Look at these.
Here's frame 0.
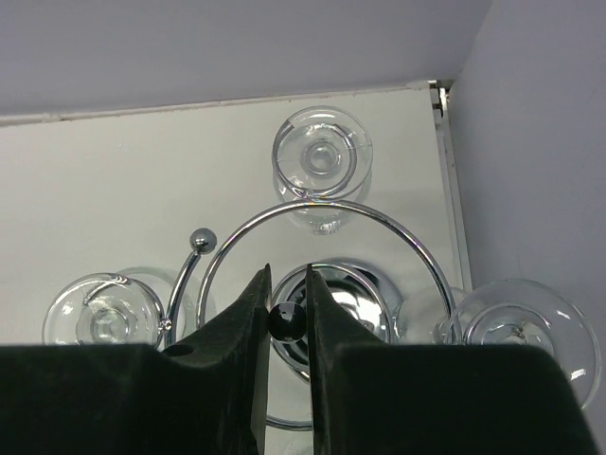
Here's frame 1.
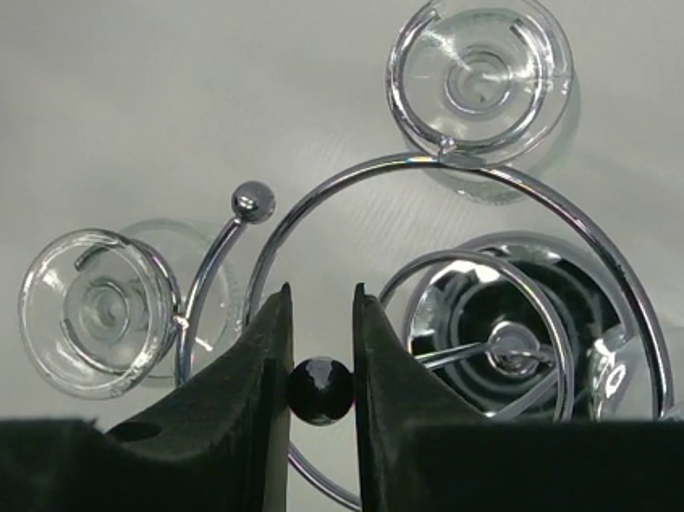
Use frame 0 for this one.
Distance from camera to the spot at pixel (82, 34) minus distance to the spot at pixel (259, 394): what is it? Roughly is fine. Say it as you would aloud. Twenty-eight centimetres
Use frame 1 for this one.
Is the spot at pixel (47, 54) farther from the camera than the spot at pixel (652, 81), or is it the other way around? The spot at pixel (47, 54)
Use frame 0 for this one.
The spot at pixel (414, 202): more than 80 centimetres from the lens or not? No
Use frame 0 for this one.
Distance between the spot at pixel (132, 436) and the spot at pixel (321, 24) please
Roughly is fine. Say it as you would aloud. Forty-one centimetres
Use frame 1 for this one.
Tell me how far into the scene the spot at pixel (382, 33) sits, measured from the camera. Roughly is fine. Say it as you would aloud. Forty-six centimetres
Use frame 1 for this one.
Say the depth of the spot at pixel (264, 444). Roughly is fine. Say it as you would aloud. Nine centimetres
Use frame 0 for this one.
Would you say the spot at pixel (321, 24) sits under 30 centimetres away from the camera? No
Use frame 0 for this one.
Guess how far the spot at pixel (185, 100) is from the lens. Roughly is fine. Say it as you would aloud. Fifty centimetres
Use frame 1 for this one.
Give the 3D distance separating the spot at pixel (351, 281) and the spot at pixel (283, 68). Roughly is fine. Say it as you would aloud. Seventeen centimetres
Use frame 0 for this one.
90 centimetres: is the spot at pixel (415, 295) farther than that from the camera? No
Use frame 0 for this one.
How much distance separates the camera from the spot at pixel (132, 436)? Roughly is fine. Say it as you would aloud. Four centimetres
